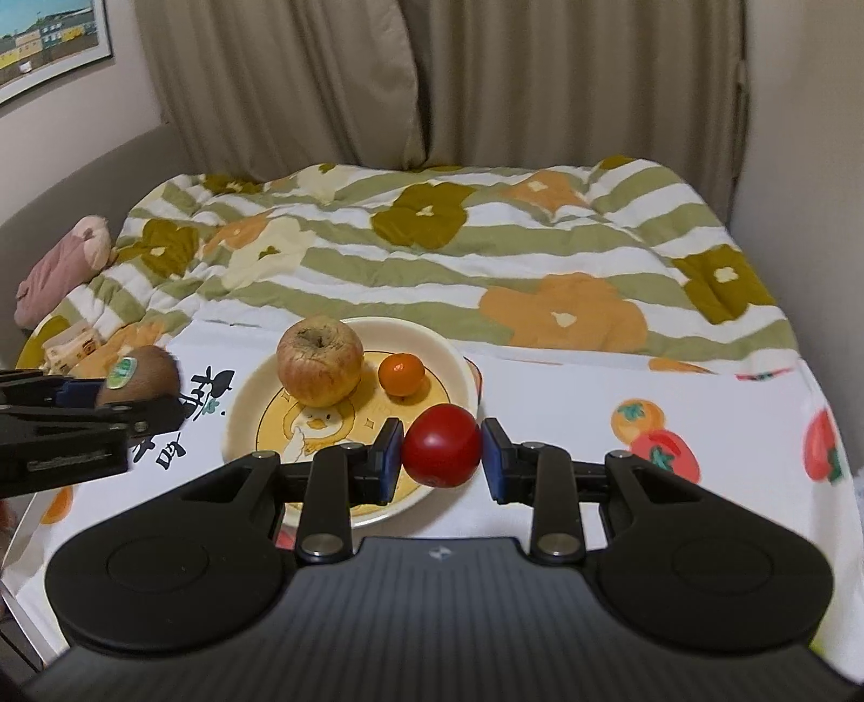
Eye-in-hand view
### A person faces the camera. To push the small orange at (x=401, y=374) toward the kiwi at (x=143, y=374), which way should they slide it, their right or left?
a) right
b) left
a)

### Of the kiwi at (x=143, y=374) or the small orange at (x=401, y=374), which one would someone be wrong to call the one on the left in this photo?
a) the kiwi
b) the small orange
b)

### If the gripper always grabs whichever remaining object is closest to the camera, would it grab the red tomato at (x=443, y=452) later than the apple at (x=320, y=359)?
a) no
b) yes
a)

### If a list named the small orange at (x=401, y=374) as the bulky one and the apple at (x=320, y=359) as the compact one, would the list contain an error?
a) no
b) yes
b)

